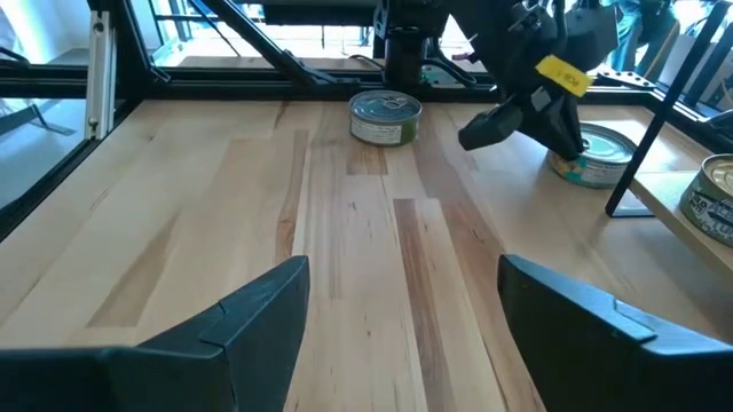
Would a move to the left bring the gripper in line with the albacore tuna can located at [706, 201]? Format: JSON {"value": false}
